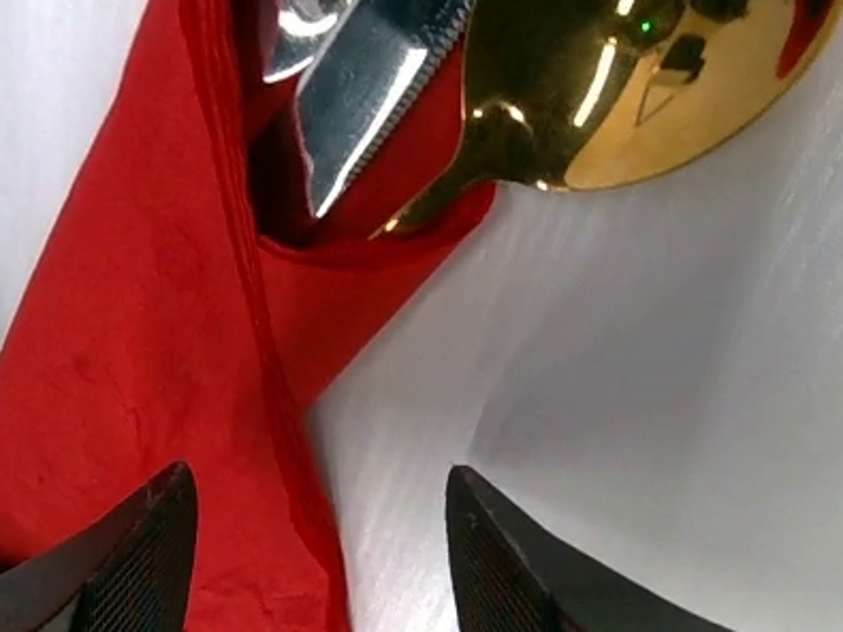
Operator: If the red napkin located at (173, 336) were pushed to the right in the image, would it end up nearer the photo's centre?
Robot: yes
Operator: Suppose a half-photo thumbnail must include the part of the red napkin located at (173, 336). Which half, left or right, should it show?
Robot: left
